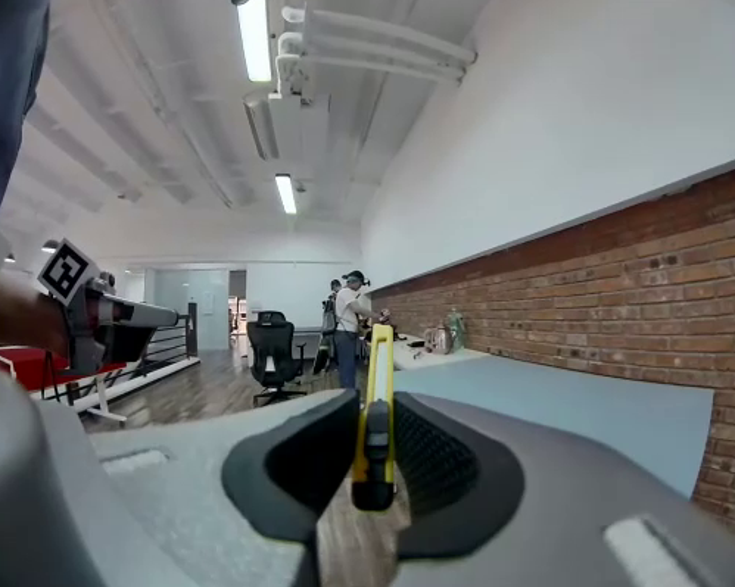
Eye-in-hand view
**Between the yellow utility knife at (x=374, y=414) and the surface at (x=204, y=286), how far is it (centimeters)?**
approx. 583.7cm

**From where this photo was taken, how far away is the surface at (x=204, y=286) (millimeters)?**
approx. 4545mm

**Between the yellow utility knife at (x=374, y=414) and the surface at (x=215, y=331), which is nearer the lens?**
the yellow utility knife at (x=374, y=414)

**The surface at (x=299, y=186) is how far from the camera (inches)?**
approx. 114.5in

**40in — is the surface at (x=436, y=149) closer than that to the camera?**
no

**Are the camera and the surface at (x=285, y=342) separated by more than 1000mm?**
yes

